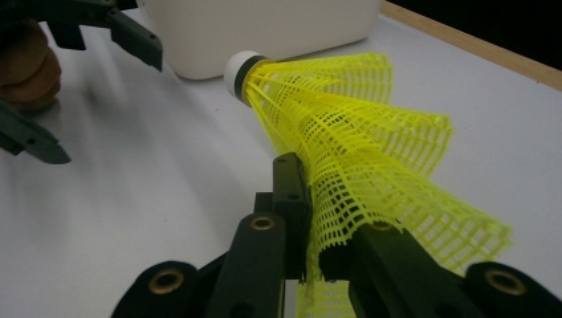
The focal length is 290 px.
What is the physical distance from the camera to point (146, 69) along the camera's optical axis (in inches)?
11.48

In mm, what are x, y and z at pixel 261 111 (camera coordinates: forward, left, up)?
(162, 10, 26)

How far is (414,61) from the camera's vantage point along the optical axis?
31.2cm

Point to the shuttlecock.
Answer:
(351, 133)

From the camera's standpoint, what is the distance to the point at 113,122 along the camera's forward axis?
0.235m

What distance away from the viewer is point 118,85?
271 millimetres

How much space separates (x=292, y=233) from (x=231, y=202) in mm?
106

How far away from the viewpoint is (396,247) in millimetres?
64

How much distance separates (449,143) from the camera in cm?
22.4

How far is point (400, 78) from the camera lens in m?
0.287

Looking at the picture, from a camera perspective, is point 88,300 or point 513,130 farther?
point 513,130

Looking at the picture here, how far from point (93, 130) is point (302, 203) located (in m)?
0.216

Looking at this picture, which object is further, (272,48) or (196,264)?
(272,48)

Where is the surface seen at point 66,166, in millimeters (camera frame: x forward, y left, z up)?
(201, 150, -5)

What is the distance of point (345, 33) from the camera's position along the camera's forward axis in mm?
311

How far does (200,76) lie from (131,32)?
8.9cm

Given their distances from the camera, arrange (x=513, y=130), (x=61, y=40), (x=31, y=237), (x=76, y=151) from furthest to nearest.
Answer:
1. (x=513, y=130)
2. (x=76, y=151)
3. (x=61, y=40)
4. (x=31, y=237)

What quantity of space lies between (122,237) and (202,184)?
55mm
